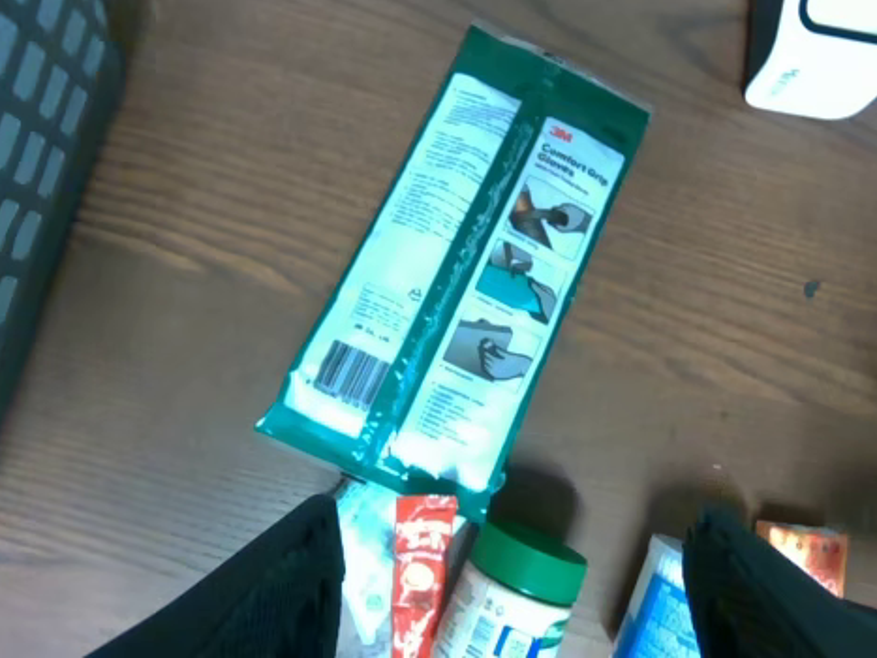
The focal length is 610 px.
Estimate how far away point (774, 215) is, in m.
0.434
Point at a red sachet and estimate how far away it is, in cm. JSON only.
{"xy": [427, 514], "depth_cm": 33.7}
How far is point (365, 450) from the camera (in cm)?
34.6
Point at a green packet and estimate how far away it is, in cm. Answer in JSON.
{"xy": [400, 403], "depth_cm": 35.3}
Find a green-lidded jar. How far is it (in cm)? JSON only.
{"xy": [519, 585], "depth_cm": 32.1}
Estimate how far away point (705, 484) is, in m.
0.406
